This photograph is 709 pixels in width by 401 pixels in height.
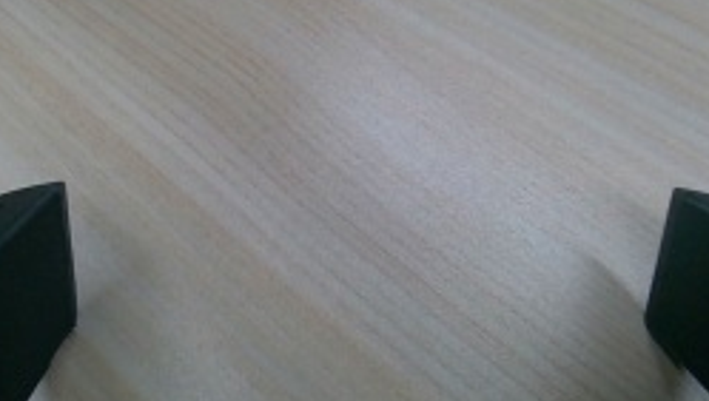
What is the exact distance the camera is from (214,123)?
112 millimetres

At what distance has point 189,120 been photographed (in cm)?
11.1

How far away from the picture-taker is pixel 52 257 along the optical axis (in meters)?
0.077

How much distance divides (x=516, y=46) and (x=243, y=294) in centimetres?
7.2

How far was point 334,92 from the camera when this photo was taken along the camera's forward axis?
117mm

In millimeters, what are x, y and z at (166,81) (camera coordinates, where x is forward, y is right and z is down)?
(115, -36, -23)

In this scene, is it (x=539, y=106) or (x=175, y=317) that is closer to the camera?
(x=175, y=317)

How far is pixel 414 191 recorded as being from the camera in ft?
0.360

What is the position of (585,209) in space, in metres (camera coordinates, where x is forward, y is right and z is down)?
(0.111, 0.040, 0.001)

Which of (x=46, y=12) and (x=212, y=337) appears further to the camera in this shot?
(x=46, y=12)

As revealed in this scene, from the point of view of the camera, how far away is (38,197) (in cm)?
7.5

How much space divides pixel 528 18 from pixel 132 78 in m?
0.080

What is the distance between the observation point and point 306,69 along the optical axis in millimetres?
118

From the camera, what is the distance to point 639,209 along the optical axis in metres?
0.112

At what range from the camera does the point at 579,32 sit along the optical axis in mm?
127

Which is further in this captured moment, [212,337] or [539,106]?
[539,106]

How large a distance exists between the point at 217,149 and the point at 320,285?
1.22 inches

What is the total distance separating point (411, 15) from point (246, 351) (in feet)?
0.242

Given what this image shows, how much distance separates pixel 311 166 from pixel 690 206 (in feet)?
0.189

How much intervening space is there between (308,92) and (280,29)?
1.6cm

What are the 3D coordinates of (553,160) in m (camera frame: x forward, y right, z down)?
(0.115, 0.035, -0.007)
